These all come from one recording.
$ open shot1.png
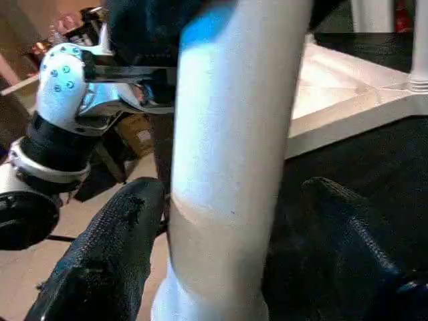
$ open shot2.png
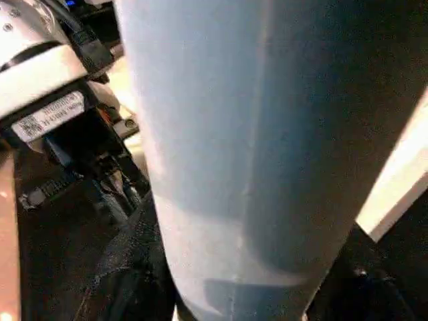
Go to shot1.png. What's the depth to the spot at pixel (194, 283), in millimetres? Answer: 86
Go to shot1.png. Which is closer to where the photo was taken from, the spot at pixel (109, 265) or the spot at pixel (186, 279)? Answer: spot at pixel (109, 265)
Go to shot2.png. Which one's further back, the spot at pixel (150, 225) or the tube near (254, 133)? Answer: spot at pixel (150, 225)
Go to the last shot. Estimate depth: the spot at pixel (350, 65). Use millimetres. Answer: 38
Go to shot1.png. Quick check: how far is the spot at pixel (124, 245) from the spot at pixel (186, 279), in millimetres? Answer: 31
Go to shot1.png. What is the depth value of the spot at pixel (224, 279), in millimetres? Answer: 83
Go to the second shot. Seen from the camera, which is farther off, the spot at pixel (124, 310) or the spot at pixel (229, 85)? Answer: spot at pixel (124, 310)
